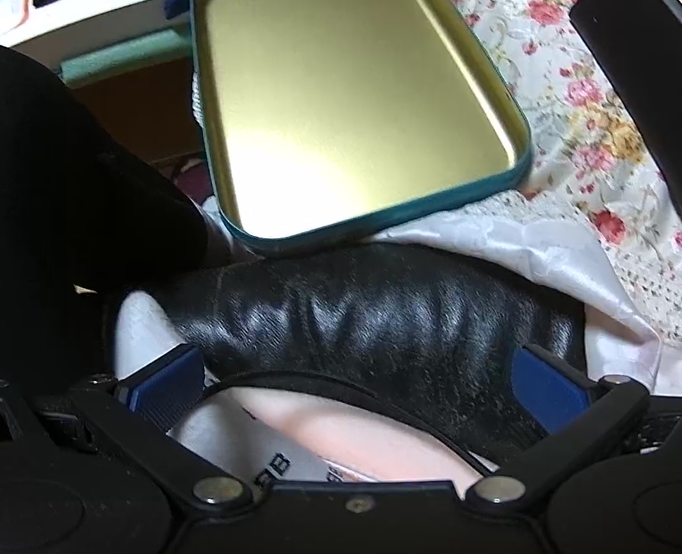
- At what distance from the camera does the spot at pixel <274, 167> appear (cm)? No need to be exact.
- 30 cm
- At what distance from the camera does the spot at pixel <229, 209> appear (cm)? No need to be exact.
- 29 cm
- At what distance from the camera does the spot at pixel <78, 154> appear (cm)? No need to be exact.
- 19 cm
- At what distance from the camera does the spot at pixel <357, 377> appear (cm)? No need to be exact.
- 23 cm
